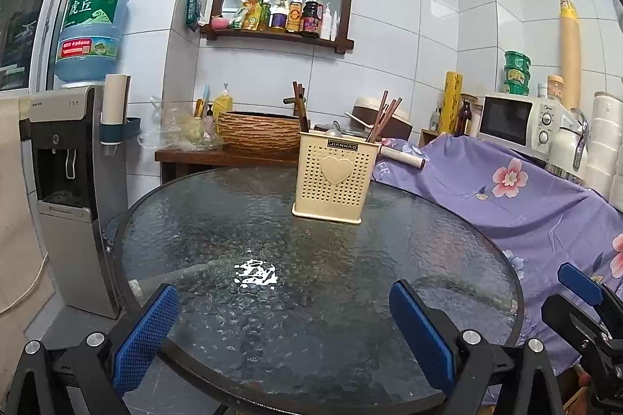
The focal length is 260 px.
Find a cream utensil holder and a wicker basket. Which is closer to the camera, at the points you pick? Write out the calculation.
Cream utensil holder: pixel (334, 168), depth ≈ 45.2 cm
Wicker basket: pixel (260, 132), depth ≈ 91.4 cm
Comparison: 45.2 < 91.4
Answer: cream utensil holder
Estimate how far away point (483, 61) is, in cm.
94.4
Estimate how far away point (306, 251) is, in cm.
38.2
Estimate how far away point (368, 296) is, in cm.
29.6
